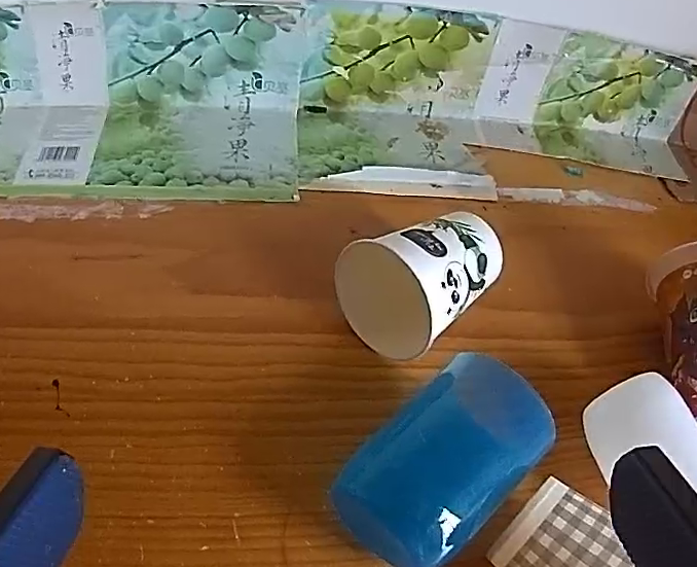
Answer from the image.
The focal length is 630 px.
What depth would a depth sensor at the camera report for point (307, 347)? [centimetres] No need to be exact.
36 cm
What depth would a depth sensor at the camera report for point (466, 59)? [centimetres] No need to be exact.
47 cm
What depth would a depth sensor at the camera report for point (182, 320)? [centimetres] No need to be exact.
36 cm
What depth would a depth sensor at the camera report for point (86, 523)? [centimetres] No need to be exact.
28 cm
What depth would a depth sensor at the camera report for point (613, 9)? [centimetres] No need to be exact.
44 cm
